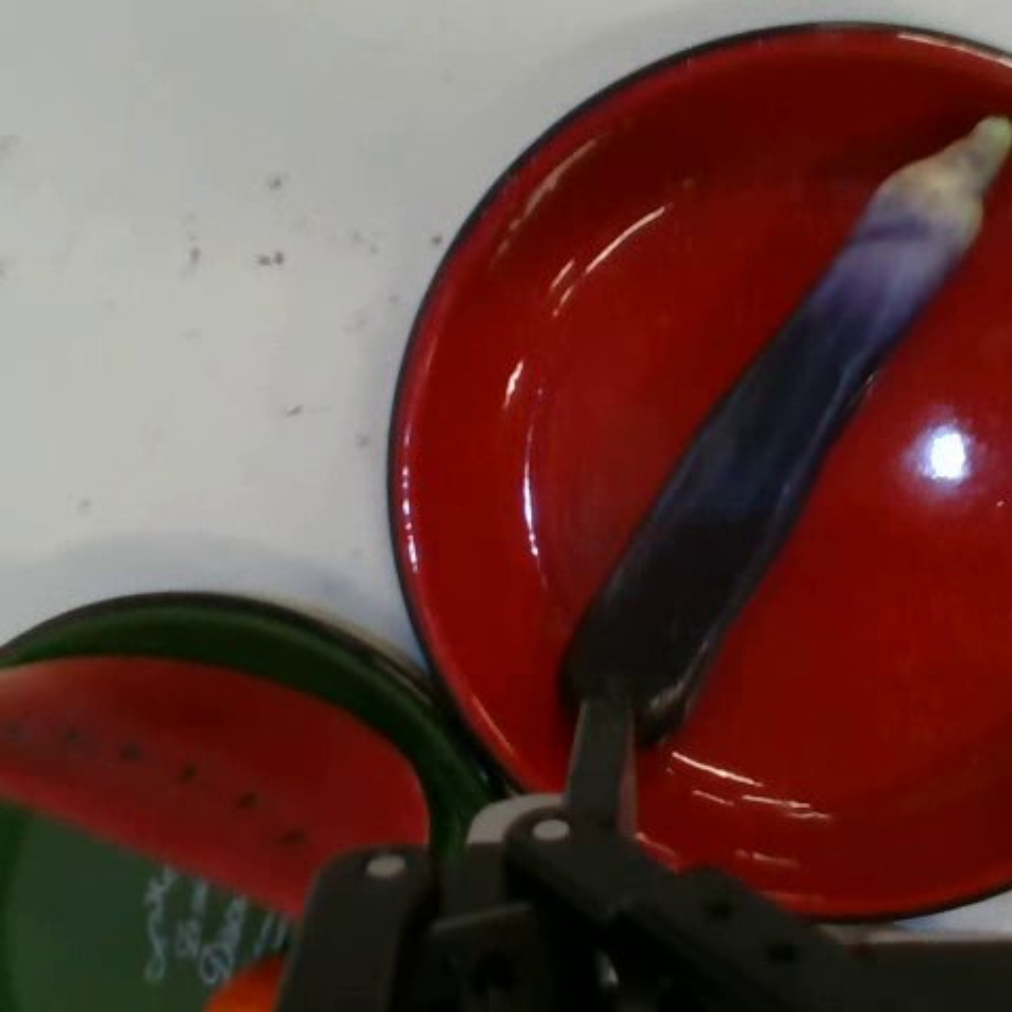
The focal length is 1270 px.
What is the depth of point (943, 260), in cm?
35.0
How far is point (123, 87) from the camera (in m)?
0.416
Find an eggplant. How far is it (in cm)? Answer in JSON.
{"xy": [719, 521], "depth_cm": 35.2}
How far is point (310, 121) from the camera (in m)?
0.407
